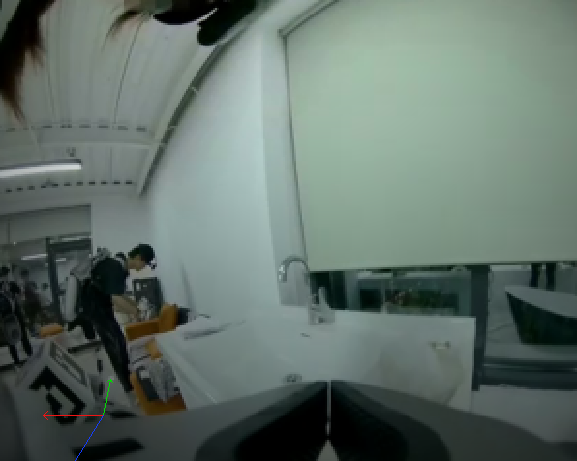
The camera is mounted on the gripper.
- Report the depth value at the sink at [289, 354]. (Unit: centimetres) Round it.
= 68
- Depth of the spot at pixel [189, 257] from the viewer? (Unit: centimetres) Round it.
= 182
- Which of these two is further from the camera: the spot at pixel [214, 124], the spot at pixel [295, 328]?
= spot at pixel [214, 124]
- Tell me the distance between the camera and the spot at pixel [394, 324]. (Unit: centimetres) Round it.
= 51
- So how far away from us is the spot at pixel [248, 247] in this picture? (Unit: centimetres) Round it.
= 111
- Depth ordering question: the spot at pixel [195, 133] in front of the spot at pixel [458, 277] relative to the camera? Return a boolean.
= false
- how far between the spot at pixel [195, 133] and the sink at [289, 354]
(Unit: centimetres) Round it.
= 181
